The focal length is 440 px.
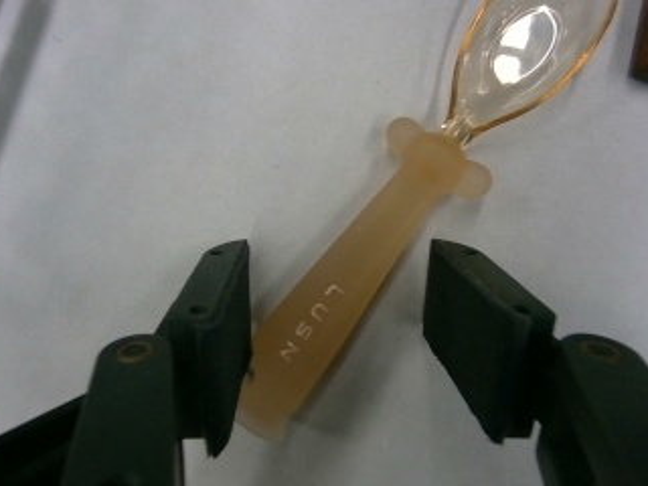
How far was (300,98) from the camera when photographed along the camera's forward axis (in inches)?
4.44

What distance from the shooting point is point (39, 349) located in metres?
0.108

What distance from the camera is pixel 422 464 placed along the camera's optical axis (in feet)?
0.363

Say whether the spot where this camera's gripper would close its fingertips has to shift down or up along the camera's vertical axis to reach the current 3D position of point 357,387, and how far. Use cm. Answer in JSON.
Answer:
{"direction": "down", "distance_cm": 2.9}

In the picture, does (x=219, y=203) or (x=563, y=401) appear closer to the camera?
(x=563, y=401)

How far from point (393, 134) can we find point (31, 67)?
0.095 meters

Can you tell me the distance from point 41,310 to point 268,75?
84mm

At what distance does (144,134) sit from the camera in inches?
4.36

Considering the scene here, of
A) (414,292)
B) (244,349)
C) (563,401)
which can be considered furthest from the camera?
(414,292)

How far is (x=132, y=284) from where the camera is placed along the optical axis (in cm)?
10.9

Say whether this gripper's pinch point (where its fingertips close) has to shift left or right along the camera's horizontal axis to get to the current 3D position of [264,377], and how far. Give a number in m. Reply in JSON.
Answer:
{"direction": "left", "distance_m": 0.018}

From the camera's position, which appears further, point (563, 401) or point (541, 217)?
point (541, 217)

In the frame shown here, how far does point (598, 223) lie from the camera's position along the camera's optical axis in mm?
114

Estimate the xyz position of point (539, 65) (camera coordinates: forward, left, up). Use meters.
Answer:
(0.115, -0.055, 0.046)

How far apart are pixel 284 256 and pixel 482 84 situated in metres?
0.067

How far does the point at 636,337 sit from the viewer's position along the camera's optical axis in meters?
0.114

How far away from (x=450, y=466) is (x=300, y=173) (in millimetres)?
83

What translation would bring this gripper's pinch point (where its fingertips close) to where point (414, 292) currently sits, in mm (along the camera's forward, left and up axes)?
(-2, -18, -5)

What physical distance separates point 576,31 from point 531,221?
2.01 inches

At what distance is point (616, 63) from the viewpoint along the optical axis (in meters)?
0.116

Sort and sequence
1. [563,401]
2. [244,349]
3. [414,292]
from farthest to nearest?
[414,292] → [244,349] → [563,401]

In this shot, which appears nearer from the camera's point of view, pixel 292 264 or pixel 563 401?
pixel 563 401

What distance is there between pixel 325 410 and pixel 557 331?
6.2 centimetres

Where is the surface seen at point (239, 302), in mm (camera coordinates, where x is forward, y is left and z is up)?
(80, 16, -11)

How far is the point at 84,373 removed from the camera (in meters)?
0.108

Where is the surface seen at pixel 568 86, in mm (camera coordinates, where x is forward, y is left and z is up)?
(116, -63, 41)

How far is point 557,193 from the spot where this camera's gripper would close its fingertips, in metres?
0.059
